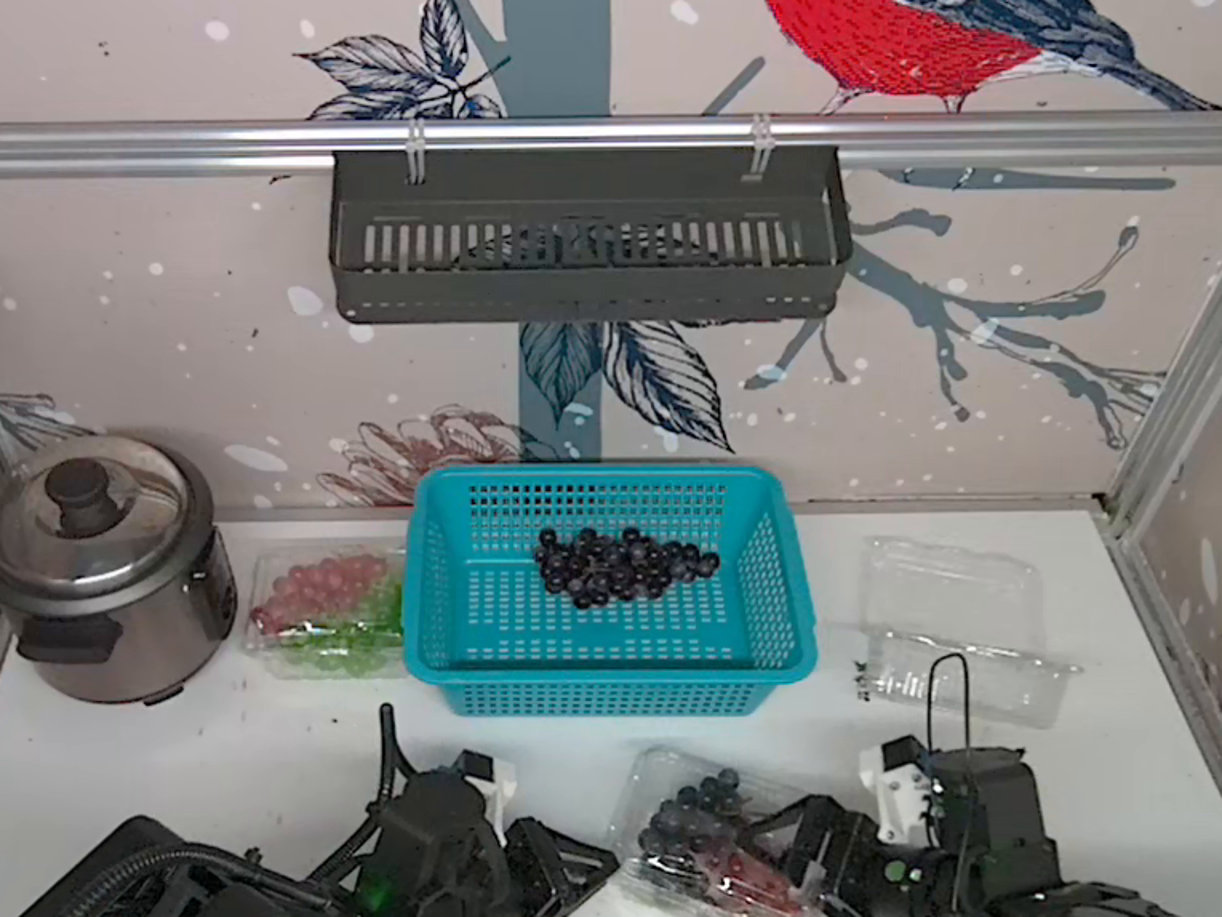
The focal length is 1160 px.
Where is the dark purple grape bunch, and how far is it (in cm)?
(591, 567), 114.6 cm
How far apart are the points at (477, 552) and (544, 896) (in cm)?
45.5
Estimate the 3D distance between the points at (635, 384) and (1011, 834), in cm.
60.8
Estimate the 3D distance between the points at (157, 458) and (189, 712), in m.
0.24
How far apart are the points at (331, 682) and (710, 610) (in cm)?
37.7
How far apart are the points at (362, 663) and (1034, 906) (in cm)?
61.0
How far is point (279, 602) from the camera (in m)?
1.09
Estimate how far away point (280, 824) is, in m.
1.01
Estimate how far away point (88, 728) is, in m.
1.07
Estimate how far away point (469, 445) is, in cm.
122.9
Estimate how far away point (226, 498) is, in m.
1.27
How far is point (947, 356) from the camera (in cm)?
114.8
